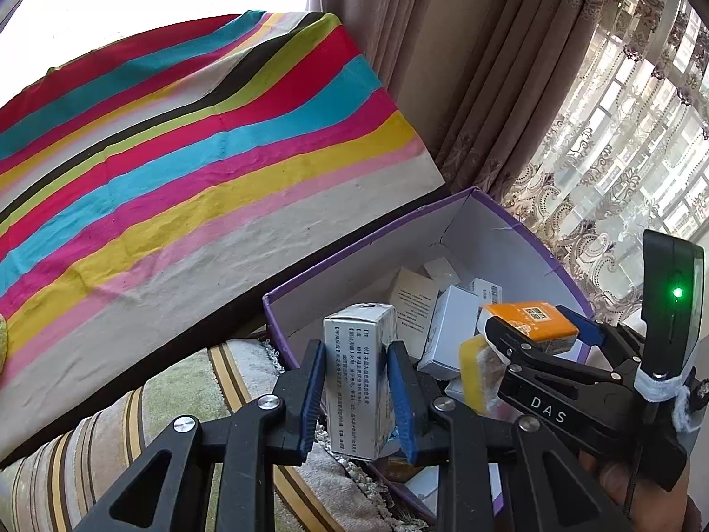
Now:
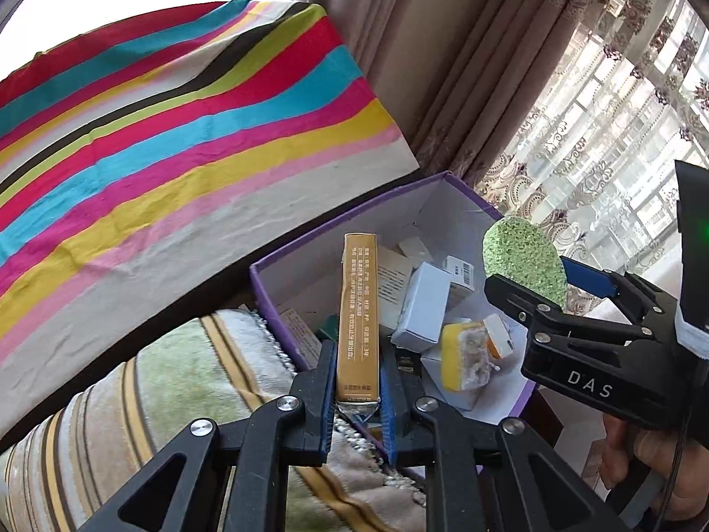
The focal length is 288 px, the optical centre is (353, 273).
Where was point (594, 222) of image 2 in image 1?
[622, 233]
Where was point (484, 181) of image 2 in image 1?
[511, 192]
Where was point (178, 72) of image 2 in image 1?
[193, 87]
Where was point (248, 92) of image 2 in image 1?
[264, 106]
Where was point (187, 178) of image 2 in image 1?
[199, 199]
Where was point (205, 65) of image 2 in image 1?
[220, 80]
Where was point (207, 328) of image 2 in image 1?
[214, 362]
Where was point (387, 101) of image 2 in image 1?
[409, 112]
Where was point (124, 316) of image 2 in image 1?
[132, 345]
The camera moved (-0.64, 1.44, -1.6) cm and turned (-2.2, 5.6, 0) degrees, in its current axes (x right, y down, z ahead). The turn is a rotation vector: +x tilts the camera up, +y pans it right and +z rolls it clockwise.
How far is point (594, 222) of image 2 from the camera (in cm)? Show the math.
Match in image 1: (622, 233)
Lens distortion: too large to triangulate
Depth by eye ≈ 72.0 cm
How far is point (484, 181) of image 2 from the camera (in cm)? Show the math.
Match in image 1: (511, 192)
Lens distortion: too large to triangulate
Depth by eye ≈ 104.3 cm
